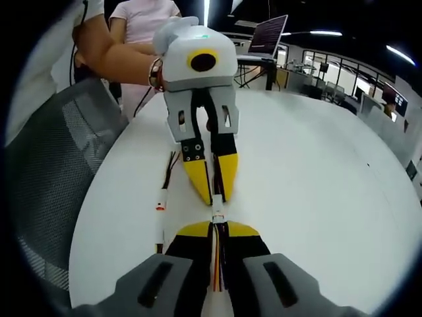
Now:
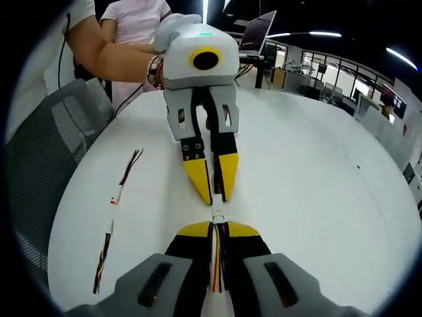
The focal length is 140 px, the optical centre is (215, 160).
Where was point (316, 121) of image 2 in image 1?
[328, 122]
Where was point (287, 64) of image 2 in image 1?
[289, 64]
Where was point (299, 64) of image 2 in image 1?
[300, 63]
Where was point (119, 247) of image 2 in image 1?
hidden
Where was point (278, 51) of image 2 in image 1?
[279, 51]
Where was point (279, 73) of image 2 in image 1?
[281, 73]
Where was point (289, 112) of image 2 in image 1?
[305, 115]
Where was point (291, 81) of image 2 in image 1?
[294, 81]
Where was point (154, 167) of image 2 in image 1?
hidden
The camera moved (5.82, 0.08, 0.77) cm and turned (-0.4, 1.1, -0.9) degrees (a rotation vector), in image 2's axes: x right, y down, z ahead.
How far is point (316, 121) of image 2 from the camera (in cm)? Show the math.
Match in image 1: (328, 122)
Lens distortion: too large to triangulate
Depth by eye ≈ 34.2 cm
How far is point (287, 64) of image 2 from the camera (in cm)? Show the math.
Match in image 1: (289, 64)
Lens distortion: too large to triangulate
Depth by eye ≈ 344.2 cm
